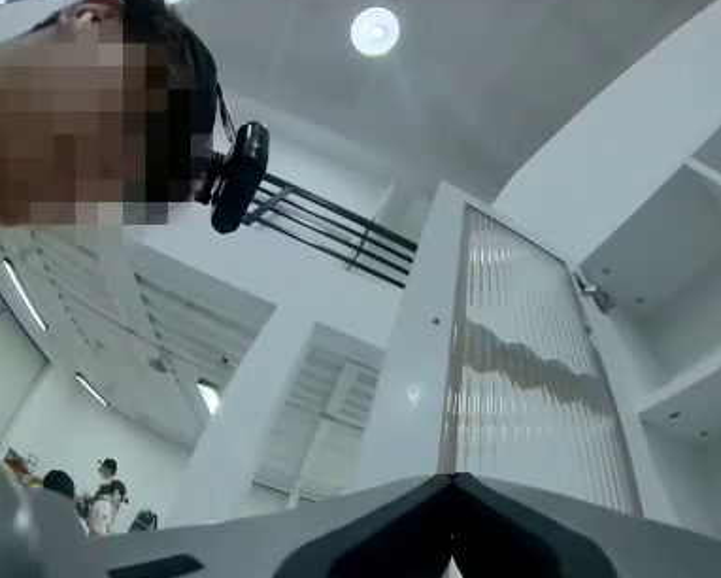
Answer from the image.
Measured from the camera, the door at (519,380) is 20.9 cm away.
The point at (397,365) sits 19.2 cm from the camera.
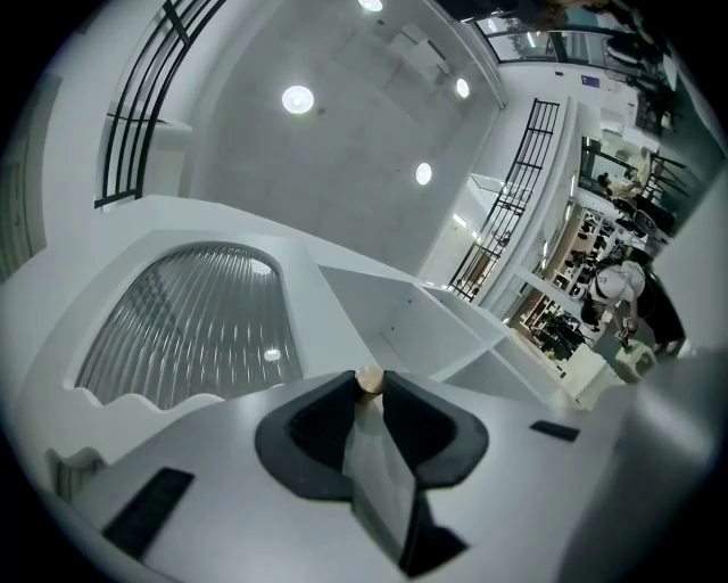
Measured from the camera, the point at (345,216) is 461.4 cm away.
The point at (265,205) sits 358.5 cm from the camera.
